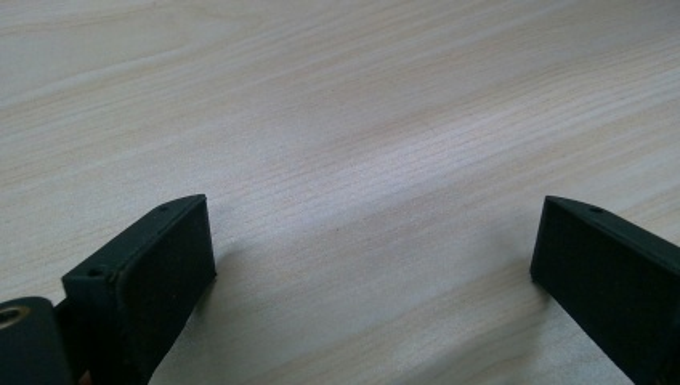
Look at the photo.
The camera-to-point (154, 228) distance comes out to 6.9 centimeters.
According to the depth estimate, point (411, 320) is 9.4 centimeters from the camera.
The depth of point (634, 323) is 6.3 centimeters.
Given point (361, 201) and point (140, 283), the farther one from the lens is point (361, 201).
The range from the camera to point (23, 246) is 10.4 centimeters.
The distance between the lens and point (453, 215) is 10.7 centimeters.
